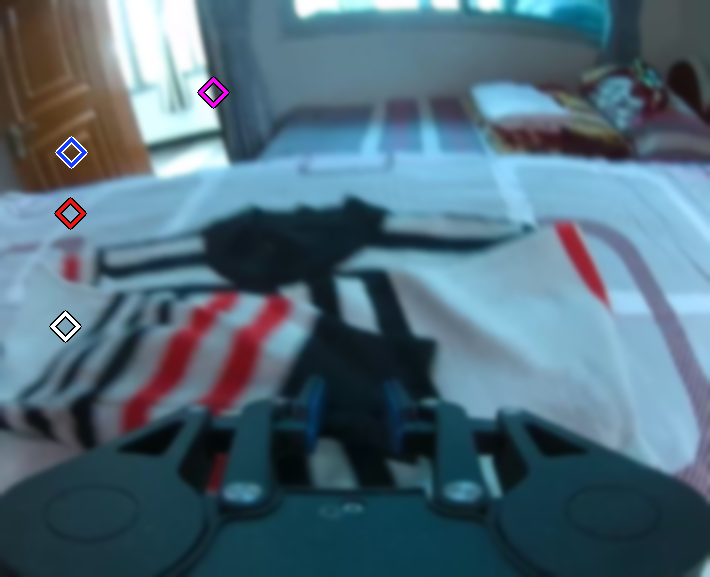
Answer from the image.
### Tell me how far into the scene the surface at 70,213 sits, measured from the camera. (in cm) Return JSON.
{"result_cm": 43.6}

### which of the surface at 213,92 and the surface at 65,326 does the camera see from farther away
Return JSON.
{"result": "surface at 213,92"}

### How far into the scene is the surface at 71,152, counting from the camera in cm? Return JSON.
{"result_cm": 147.0}

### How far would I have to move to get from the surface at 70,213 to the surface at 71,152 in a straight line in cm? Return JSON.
{"result_cm": 162.8}

